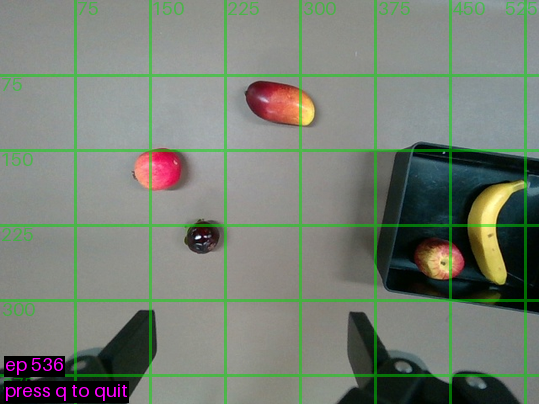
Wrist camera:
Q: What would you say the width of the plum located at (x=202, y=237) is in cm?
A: 6 centimetres
